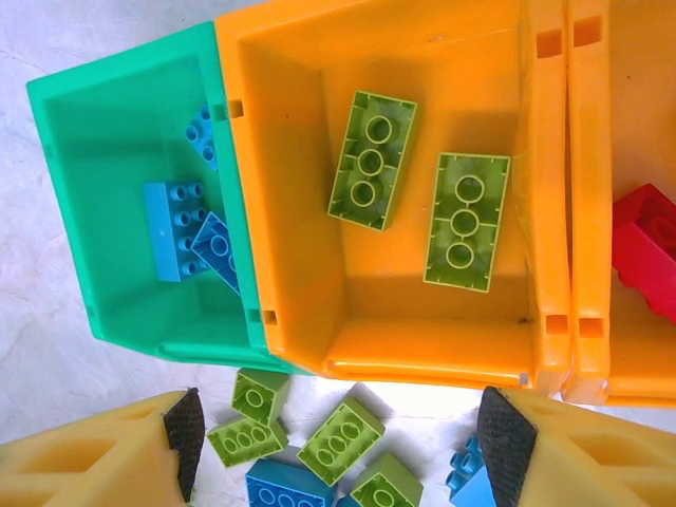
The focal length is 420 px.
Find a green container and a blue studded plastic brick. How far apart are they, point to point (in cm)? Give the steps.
Green container: pixel (113, 115), depth ≈ 24.5 cm
Blue studded plastic brick: pixel (174, 210), depth ≈ 25.6 cm
Gap across the image ≈ 6.4 cm
Depth gap = 25.6 - 24.5 = 1.1 cm
Distance = √(gap across the image² + depth gap²) = √(6.4² + 1.1²) = 6.5 cm
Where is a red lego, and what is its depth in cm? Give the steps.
Location: (644, 216)
Edges: (644, 185), (644, 296)
Span in the image = 296 - 185 = 111 px
Real span ≈ 4.5 cm
Distance from the camera = focal length × real span / span in the image = 420 × 4.5 / 111 = 17.0 cm
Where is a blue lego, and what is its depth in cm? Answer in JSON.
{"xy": [280, 485], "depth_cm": 28.7}
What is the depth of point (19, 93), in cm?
32.8
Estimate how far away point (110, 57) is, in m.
0.187
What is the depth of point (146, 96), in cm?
22.6
